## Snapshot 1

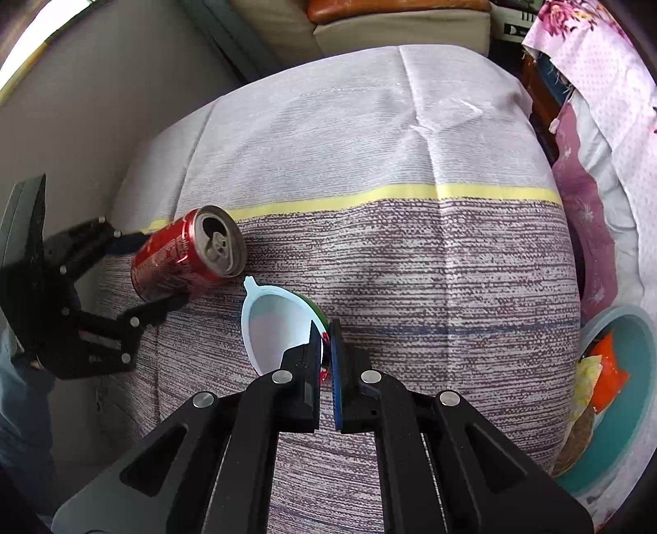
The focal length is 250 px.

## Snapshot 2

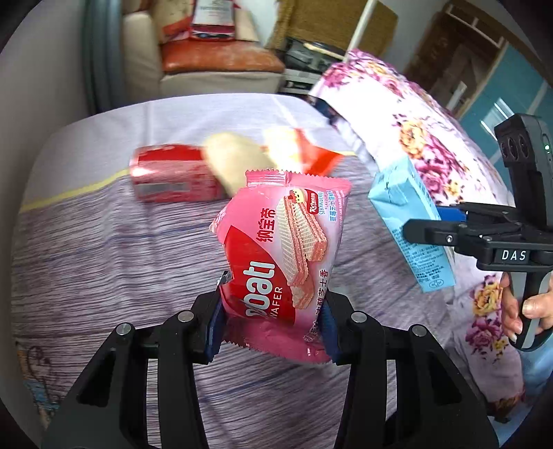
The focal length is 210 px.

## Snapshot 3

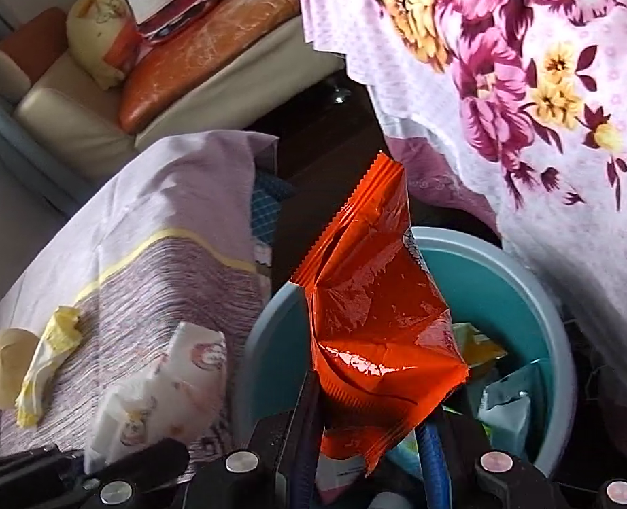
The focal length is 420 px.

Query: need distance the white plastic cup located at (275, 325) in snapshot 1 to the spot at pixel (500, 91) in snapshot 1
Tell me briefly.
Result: Roughly 258 mm in a straight line.
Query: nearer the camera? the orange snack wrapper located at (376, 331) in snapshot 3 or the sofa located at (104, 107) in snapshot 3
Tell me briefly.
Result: The orange snack wrapper is closer.
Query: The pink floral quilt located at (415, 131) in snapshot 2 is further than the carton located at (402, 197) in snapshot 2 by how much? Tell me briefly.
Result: The gap is 336 mm.
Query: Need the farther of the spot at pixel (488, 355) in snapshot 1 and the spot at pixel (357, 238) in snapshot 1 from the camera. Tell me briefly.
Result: The more distant is the spot at pixel (357, 238) in snapshot 1.
